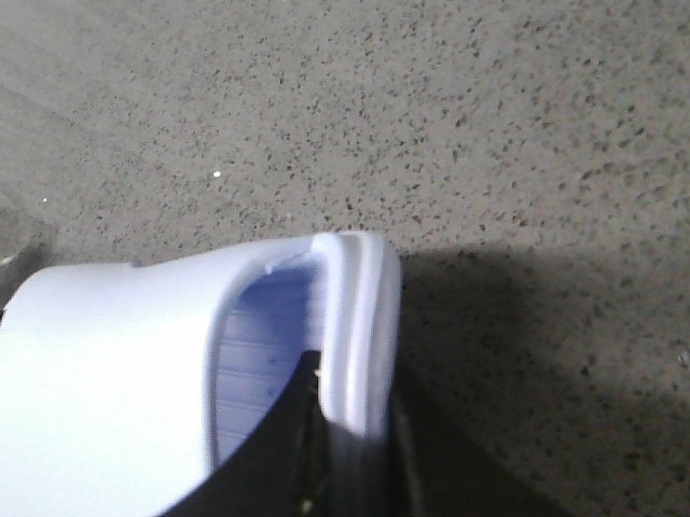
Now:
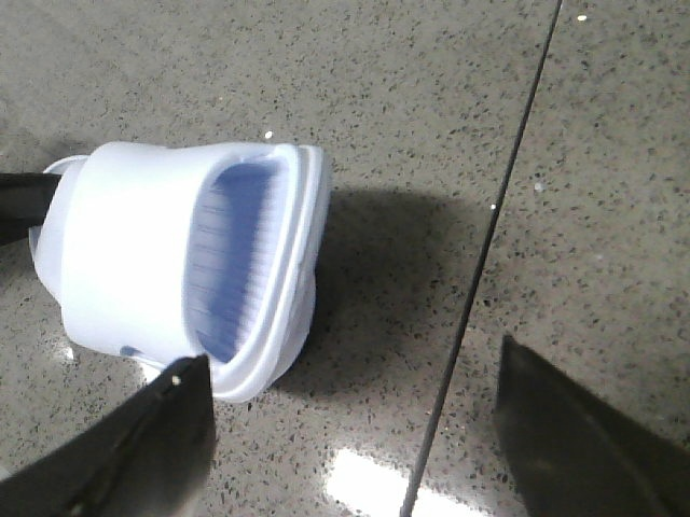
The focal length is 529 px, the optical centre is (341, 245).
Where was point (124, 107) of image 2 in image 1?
[101, 202]
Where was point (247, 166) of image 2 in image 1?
moved
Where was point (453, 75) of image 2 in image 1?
[560, 86]
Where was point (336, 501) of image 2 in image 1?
out of view
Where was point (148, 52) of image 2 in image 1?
[123, 129]
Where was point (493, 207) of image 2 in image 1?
out of view
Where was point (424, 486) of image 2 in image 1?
out of view
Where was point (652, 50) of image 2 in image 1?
out of view
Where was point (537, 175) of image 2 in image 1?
out of view
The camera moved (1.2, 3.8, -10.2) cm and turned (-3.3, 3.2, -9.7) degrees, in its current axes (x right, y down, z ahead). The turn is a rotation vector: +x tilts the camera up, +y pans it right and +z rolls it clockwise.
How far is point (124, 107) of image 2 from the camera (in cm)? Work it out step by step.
Same point in image 1: (101, 202)
Lens distortion: small
Without the rotation = (101, 202) rotated by (3.3, -3.2, 9.7) degrees = (76, 126)
Disparity in x = 76 − 124 = -48 px
Pixels from centre = 76 − 341 = -265 px
Depth = (focal length × move right − pixels from centre × move ahead) / disparity = (529 × 1.2 − (-265) × (-10.2)) / (-48) = (634.8 − 2703) / (-48) = -2068.2 / (-48) = 43.1 cm
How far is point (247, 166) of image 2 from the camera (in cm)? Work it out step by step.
Same point in image 1: it moved, so can't triangulate
Depth by eye ≈ 19.2 cm
